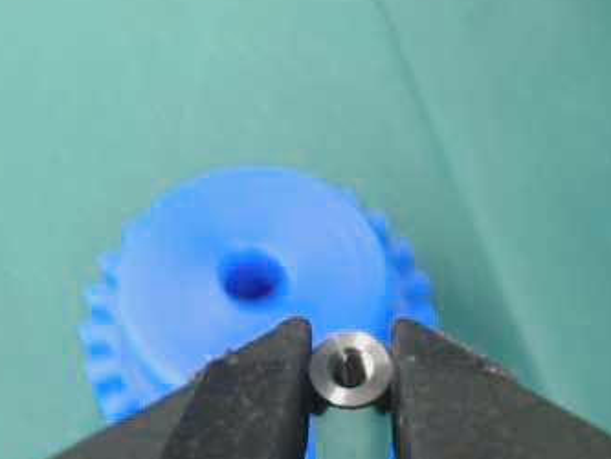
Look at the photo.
### How far into the scene is the point at (406, 357), counting from the camera? Reply in plain English.
About 134 mm.

### Looking at this photo, what's the depth of the point at (446, 112)? Reply in plain English.
It's roughly 339 mm from the lens.

### Estimate depth: the point at (92, 136). Reply in plain English.
Close to 338 mm.

### How far does the point at (459, 37) lie from the point of view of this shot? Reply in plain English.
Close to 356 mm.

